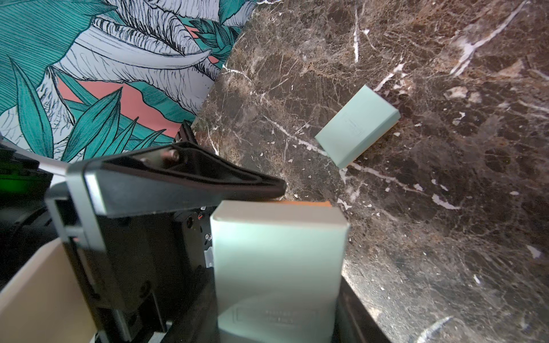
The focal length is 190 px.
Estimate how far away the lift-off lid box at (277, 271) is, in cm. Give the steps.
Physical size ≈ 5.0 cm
Edges: (214, 271), (341, 271)
Size in the image = 341 − 214 = 127 px
Depth = focal length × physical size / size in the image = 190 × 5.0 / 127 = 7.5 cm
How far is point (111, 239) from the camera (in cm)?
8.8
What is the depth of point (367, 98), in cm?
22.0
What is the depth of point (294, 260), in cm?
7.4
